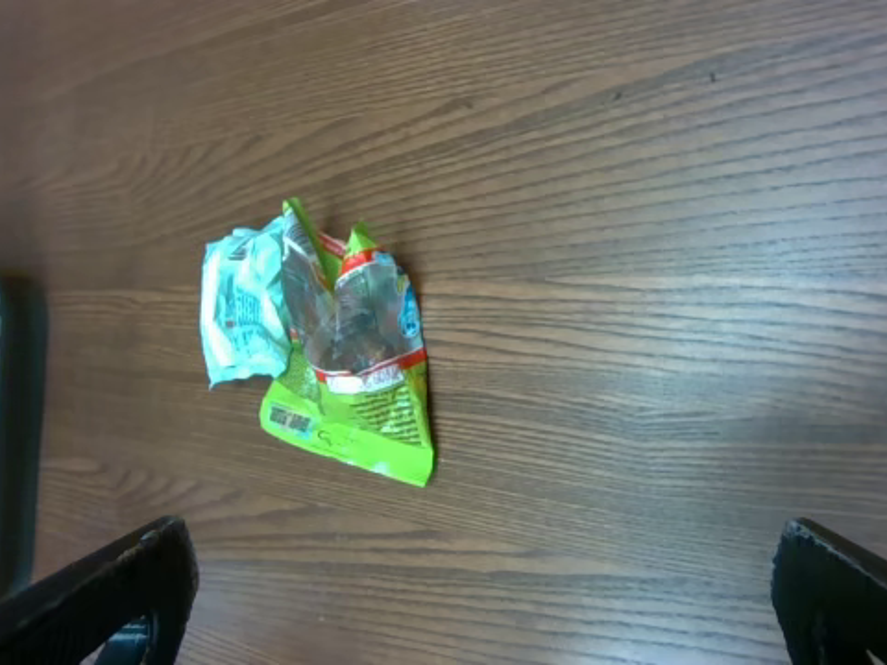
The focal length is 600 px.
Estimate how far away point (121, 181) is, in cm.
55.8
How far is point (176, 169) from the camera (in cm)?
52.3
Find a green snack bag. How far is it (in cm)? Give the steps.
Pixel: (344, 407)
Endpoints: (343, 461), (369, 239)
Apparent size = sqrt((369 - 343)^2 + (461 - 239)^2) = 224 px
Real size: about 15.3 cm
Distance from the camera = focal length * real size / apparent size = 600 * 15.3 / 224 = 41.0 cm
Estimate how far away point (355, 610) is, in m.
0.425
